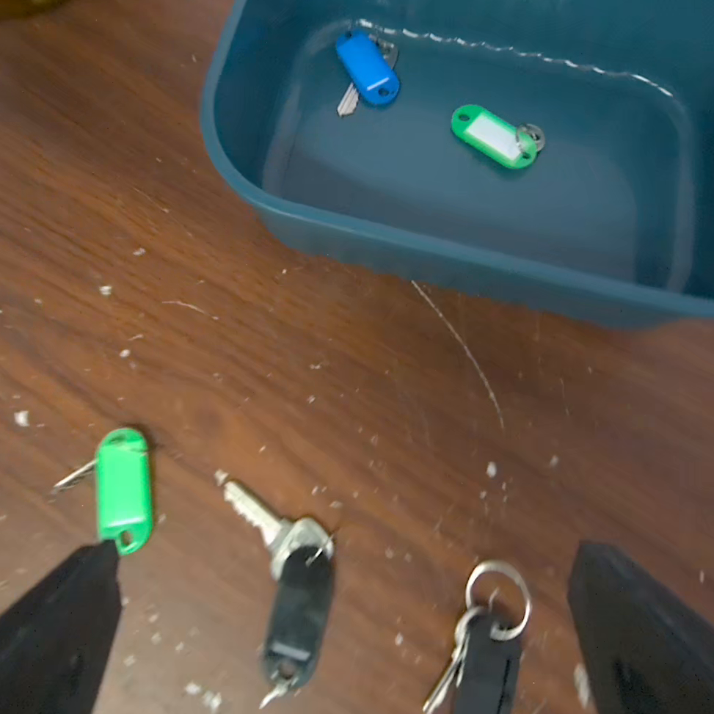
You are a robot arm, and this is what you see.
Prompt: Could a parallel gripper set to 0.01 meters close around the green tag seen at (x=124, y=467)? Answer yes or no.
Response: no

